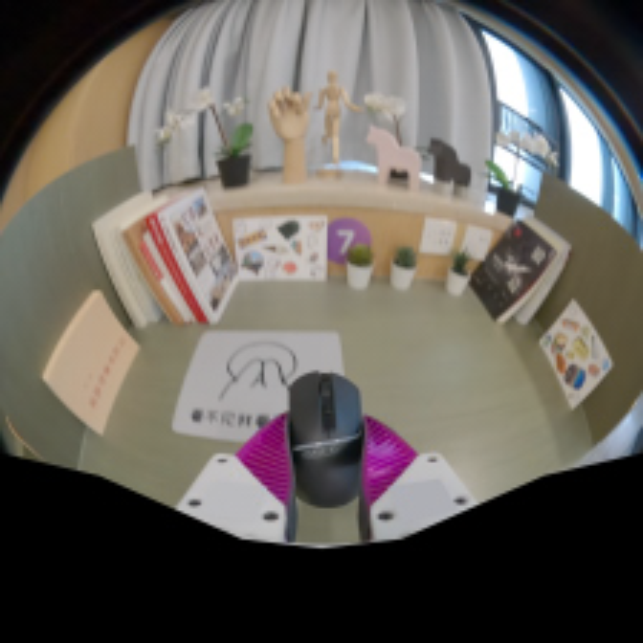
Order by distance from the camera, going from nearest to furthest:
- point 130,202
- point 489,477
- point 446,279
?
point 489,477
point 130,202
point 446,279

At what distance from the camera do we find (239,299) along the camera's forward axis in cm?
51.8

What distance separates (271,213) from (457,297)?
47.3 centimetres

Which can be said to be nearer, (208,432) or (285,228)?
(208,432)

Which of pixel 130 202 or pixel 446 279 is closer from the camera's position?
pixel 130 202

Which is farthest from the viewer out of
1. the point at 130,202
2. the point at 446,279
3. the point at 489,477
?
the point at 446,279

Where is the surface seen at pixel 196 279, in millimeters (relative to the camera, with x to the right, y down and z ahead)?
(-224, -73, 405)

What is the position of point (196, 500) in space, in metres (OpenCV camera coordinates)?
(-0.045, 0.065, 0.064)

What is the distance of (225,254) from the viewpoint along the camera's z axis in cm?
52.0

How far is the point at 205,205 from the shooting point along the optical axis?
0.441m

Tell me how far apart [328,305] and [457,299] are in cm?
31.4

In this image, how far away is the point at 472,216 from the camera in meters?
0.483

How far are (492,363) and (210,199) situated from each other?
66.6 cm

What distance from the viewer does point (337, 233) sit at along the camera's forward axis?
526mm

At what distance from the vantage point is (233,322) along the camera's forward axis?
18.24 inches

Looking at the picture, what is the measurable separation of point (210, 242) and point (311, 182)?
263 mm

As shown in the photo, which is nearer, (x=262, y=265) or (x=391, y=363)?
(x=391, y=363)

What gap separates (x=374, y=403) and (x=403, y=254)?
1.098 feet

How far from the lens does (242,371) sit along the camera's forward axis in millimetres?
378

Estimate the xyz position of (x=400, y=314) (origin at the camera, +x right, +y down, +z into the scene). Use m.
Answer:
(0.159, -0.013, 0.494)

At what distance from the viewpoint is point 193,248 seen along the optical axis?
400 mm

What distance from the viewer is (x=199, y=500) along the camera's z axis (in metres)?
0.064

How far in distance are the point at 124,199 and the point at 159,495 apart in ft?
1.829
